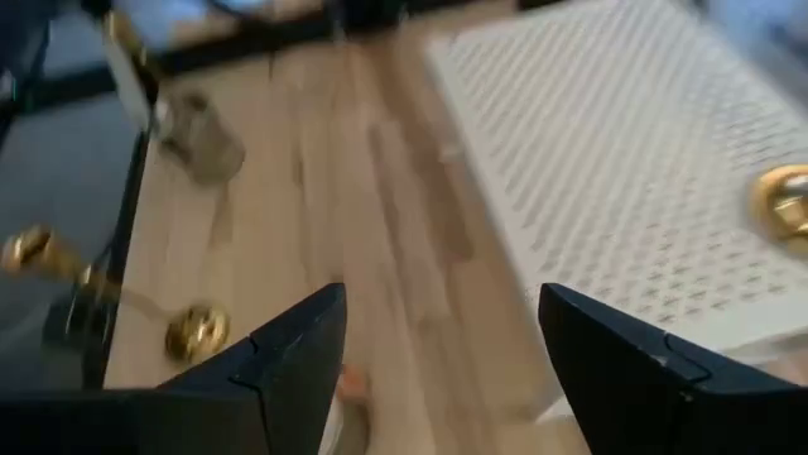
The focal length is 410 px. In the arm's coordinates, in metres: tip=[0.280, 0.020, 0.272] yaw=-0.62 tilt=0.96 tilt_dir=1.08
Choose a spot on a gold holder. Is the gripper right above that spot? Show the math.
Gold holder: pixel (778, 200)
Spot straight below the gripper: (485, 435)
Offset right in the image ≈ 0.191 m
Offset up in the image ≈ 0.106 m
Image right, in the arm's axes = (cos(yaw), sin(yaw)) = (cos(-0.62), sin(-0.62)) = (0.814, -0.581)
Image up, in the arm's axes = (-sin(yaw), cos(yaw)) = (0.581, 0.814)
Move = offset right × image right + offset up × image up = 0.191 × (0.814, -0.581) + 0.106 × (0.581, 0.814) = (0.217, -0.025) m
Goal = tip + move = (0.280, 0.020) + (0.217, -0.025) = (0.497, -0.005) m
Length of the move = √(0.217² + (-0.025)²) = 0.218 m
Lined up (within 0.02 m)? 0.218 ≥ 0.02, so no
